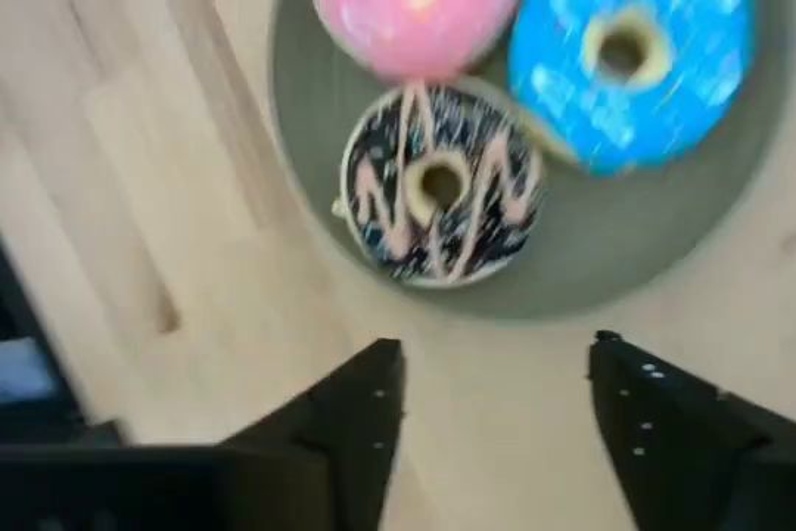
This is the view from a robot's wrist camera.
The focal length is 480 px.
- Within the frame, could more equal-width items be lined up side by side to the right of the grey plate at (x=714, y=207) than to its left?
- no
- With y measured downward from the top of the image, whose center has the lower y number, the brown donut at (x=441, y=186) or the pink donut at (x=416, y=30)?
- the pink donut
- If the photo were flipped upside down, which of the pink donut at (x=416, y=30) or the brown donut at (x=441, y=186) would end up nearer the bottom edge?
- the pink donut
